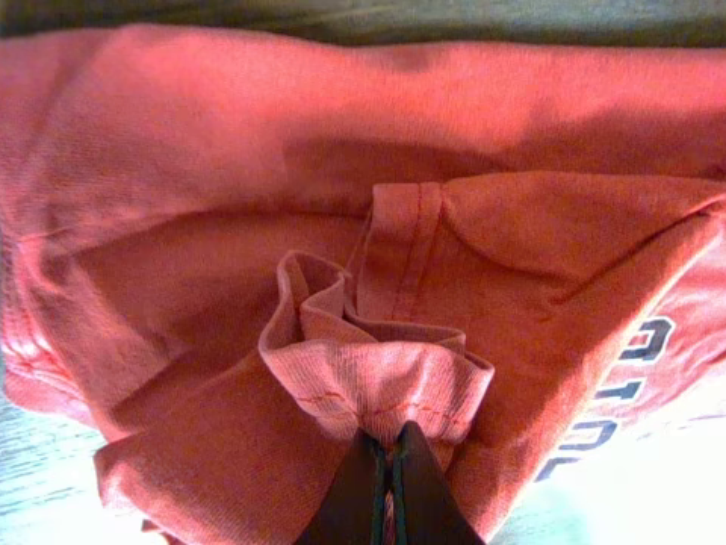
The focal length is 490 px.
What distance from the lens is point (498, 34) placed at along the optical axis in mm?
141

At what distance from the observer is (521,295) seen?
0.170 m

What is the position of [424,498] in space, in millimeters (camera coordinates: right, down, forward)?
(8, 30, 64)

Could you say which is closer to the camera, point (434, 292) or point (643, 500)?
point (434, 292)

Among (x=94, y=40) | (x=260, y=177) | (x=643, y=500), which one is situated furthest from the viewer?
(x=643, y=500)

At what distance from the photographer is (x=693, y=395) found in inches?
8.69

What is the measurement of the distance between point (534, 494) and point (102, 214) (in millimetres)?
254

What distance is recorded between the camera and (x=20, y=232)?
147 millimetres

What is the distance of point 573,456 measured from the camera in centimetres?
23.8

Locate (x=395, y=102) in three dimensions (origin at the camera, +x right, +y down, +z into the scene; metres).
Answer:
(0.010, -0.050, 0.144)

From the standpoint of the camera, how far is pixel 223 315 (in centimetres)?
16.0

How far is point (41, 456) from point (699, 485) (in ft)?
1.164

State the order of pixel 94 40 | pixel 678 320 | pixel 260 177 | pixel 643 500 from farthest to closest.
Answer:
pixel 643 500
pixel 678 320
pixel 260 177
pixel 94 40

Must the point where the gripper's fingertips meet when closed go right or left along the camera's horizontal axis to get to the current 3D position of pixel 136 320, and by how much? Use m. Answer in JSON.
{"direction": "left", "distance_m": 0.076}

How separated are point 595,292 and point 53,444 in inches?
8.51

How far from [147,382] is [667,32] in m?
0.200

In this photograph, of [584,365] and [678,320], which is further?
[678,320]

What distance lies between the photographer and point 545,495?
0.272 metres

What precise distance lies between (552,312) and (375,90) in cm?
9.5

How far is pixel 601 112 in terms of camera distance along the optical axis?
153 mm

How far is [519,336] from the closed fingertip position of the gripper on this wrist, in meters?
0.090

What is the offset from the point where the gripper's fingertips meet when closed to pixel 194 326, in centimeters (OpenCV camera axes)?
(-5.9, -1.7, 6.5)

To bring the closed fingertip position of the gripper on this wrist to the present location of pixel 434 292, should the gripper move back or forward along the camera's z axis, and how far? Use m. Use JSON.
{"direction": "forward", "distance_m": 0.074}

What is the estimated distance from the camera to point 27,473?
0.209m

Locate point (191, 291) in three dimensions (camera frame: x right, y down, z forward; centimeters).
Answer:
(-5.3, 0.6, 15.7)

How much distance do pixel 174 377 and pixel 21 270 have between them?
0.055 metres

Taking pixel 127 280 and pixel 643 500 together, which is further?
pixel 643 500
